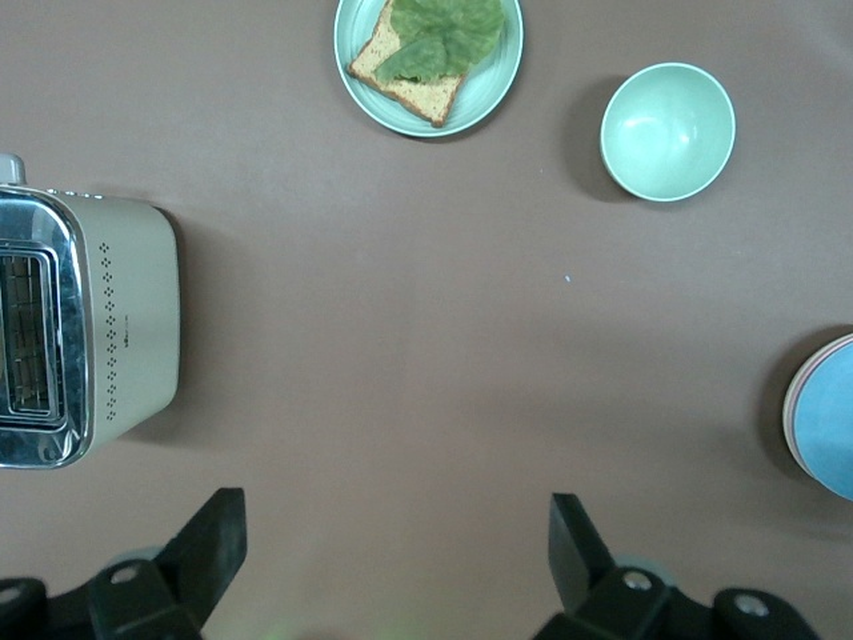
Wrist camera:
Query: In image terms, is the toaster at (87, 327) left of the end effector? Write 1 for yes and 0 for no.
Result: 1
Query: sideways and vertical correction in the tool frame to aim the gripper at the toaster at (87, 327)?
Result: 29.0 cm left and 3.6 cm up
